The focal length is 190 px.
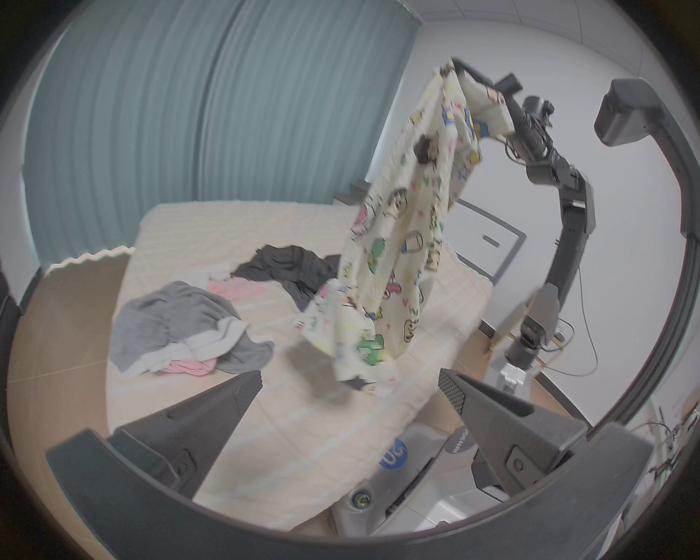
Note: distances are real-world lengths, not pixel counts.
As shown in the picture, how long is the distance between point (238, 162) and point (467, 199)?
186.5 cm

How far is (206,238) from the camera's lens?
25.90 inches

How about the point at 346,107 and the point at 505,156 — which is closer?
the point at 505,156

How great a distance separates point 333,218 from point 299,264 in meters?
0.83

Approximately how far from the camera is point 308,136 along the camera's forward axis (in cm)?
139.6

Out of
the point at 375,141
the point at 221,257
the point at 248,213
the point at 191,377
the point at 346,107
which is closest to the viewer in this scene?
the point at 191,377

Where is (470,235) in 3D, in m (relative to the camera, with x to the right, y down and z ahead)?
(1.006, -0.366, 1.376)

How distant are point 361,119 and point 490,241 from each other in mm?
1686

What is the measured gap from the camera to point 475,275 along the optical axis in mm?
1234

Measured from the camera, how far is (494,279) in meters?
1.28

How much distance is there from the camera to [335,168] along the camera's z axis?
5.901 ft

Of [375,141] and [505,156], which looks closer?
[505,156]

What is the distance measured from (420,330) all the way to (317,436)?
44.7 cm

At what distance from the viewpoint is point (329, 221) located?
4.031 feet

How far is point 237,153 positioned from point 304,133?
0.60 m

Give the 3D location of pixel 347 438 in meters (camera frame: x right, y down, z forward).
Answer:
(-0.002, 0.287, 0.280)

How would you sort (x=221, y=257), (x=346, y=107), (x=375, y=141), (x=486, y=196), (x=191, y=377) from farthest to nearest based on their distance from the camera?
(x=375, y=141) → (x=346, y=107) → (x=486, y=196) → (x=221, y=257) → (x=191, y=377)

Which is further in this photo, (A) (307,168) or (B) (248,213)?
(A) (307,168)

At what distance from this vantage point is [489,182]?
1.17 meters

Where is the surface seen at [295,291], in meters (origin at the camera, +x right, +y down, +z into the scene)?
(-0.157, 0.035, 0.541)

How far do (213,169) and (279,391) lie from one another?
5.174ft

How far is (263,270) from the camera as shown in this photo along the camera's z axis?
1.933 ft

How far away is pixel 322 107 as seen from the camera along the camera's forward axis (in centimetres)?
127.7
